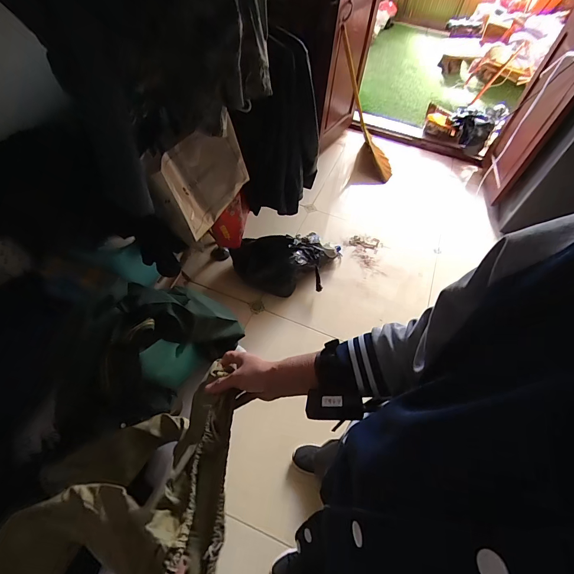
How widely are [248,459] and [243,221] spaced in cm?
96.4

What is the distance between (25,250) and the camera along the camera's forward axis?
1048mm

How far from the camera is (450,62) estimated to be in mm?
2277

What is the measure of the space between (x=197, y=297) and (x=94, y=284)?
0.34 metres

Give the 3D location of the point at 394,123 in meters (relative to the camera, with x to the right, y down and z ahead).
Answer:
(0.790, -1.207, 2.439)

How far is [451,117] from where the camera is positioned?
209.1cm

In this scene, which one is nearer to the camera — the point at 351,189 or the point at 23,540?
the point at 23,540

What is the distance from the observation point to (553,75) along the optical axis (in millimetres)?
1414

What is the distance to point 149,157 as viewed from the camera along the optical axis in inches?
38.55

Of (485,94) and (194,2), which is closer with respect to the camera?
(194,2)

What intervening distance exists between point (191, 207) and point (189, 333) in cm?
42.1

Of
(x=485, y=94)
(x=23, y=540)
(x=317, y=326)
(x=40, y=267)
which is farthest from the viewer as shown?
(x=485, y=94)

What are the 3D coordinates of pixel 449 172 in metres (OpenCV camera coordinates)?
(1.086, -0.763, 2.211)

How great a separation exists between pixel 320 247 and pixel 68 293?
1086 mm

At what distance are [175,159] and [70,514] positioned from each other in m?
0.93

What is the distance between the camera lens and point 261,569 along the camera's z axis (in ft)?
3.31

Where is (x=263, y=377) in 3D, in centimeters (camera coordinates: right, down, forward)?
(-3.3, 12.8, 46.6)

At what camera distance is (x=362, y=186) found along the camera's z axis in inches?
88.42

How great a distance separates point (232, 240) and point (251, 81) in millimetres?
783

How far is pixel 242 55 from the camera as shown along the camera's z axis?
0.68 meters

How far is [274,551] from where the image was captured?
3.420ft

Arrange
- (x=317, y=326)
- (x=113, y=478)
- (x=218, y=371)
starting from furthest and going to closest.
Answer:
(x=317, y=326), (x=113, y=478), (x=218, y=371)

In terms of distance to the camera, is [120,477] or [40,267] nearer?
[120,477]
